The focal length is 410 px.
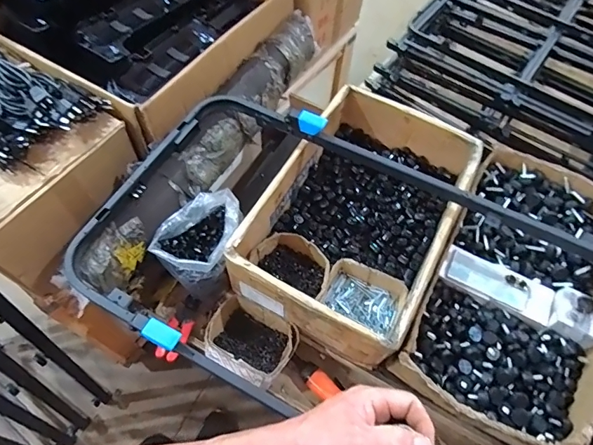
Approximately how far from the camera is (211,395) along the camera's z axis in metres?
1.410

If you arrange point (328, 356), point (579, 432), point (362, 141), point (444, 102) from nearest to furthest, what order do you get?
point (579, 432) < point (328, 356) < point (362, 141) < point (444, 102)

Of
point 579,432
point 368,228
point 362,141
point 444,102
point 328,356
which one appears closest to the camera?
point 579,432

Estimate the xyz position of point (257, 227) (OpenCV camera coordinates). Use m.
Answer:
(-0.079, 0.009, 0.833)

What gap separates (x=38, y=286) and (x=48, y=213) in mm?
167

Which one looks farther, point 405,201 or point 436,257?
point 405,201

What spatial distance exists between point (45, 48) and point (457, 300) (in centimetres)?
114.6

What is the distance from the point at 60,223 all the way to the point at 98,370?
80.3 cm

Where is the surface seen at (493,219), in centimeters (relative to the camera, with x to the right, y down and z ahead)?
(36.6, -0.6, 75.8)

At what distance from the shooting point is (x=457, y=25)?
1931 mm

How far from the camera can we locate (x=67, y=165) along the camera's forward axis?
757 millimetres

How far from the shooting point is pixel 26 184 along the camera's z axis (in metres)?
0.740

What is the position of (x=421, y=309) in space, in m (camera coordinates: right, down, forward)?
(0.225, 0.158, 0.737)

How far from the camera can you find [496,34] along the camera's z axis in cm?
188.7

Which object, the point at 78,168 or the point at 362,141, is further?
the point at 362,141

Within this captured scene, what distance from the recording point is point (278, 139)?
3.865 feet

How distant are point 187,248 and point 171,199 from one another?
10.8 cm

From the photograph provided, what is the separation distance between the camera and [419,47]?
1763 millimetres

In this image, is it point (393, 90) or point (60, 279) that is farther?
point (393, 90)

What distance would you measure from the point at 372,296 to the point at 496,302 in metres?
0.243

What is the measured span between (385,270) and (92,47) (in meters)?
0.793

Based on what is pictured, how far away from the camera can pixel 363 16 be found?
2.345 meters

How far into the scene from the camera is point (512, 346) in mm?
767
